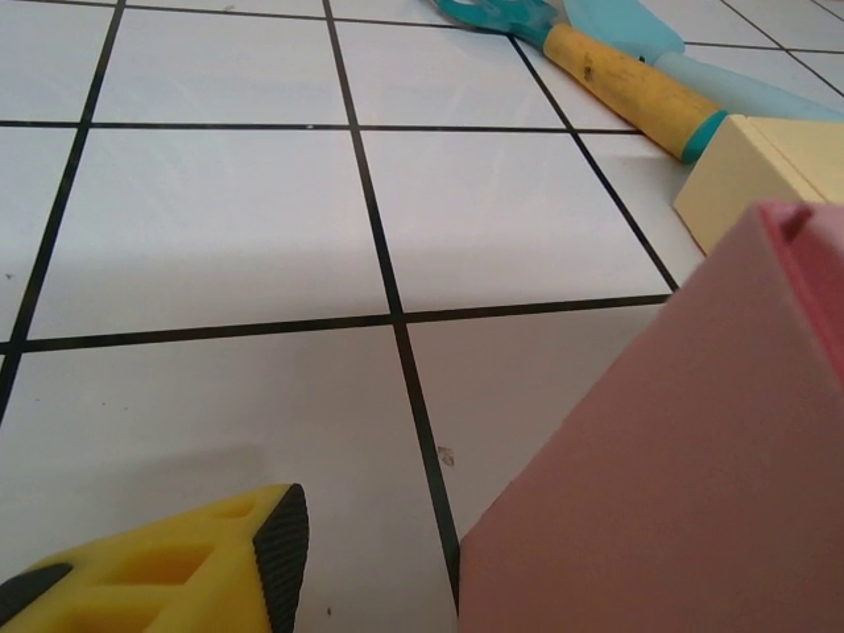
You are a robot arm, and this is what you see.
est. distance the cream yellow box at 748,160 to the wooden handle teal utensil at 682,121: 61 mm.
